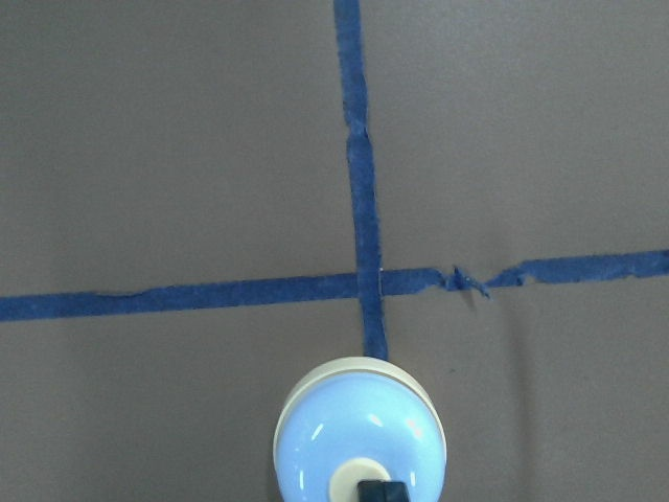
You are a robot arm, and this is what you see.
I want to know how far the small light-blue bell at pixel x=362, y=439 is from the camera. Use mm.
152 mm
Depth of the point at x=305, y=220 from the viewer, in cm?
18.9 cm
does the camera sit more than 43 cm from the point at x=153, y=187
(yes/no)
no
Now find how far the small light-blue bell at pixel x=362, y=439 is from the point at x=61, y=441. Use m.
0.127 m
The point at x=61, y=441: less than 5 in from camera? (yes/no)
no
